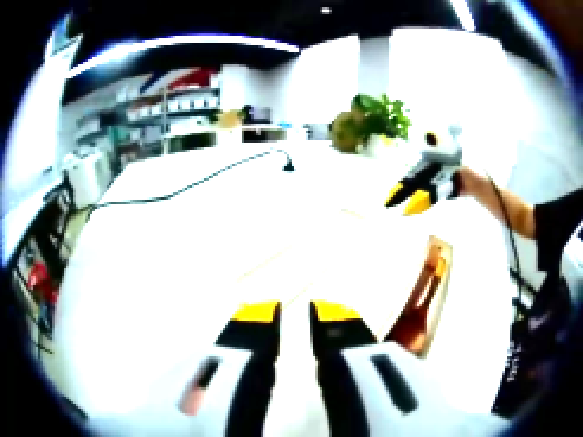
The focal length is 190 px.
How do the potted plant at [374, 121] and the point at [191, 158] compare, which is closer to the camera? The point at [191, 158].
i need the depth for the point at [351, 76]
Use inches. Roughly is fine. Approximately 97 in.
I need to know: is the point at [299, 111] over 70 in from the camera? Yes.
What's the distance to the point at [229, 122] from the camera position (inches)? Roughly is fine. Approximately 98 in.
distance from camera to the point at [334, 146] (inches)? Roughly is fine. Approximately 41 in.
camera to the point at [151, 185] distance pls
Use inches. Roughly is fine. Approximately 15 in.
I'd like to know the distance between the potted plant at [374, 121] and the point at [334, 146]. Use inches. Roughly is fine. Approximately 11 in.
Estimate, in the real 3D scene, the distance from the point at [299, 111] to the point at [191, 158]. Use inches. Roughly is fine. Approximately 146 in.
